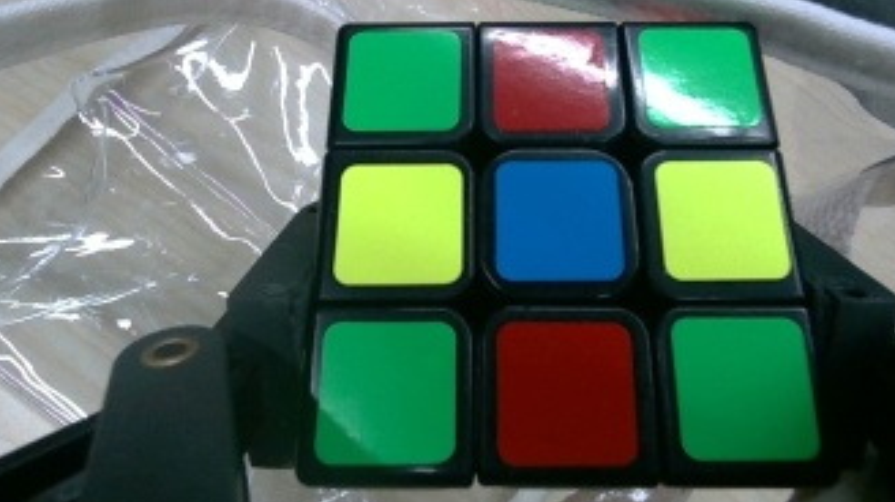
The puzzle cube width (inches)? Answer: 2.2 inches
